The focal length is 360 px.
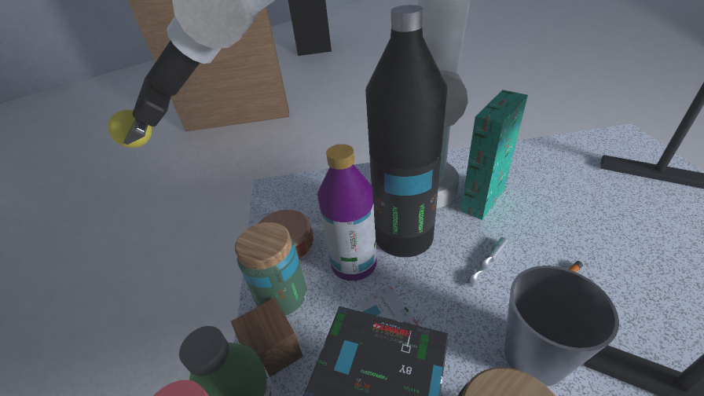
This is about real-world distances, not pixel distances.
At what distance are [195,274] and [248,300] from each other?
0.935 m

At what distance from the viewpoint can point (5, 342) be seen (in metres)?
1.155

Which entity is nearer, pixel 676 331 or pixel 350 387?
pixel 350 387

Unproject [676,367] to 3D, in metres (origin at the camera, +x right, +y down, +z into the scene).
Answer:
(0.336, 0.175, 0.375)

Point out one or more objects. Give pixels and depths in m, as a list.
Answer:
- cup (557, 319): 0.386 m
- box (492, 152): 0.477 m
- bottle (405, 137): 0.384 m

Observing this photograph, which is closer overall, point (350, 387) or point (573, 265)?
point (350, 387)

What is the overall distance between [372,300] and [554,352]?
214 millimetres

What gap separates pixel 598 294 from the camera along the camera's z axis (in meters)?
0.337

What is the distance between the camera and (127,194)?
5.582ft

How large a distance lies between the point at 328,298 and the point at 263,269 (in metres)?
0.113

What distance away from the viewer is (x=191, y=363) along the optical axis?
24.2 cm

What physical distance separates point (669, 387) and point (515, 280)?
18.1 cm

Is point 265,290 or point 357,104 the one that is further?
point 357,104

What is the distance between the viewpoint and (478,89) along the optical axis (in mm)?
2209

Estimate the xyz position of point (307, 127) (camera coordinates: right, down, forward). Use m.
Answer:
(-0.249, -0.395, 2.035)

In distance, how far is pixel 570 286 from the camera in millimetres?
360

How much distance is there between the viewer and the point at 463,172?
647 mm

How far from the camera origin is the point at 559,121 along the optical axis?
1866 mm
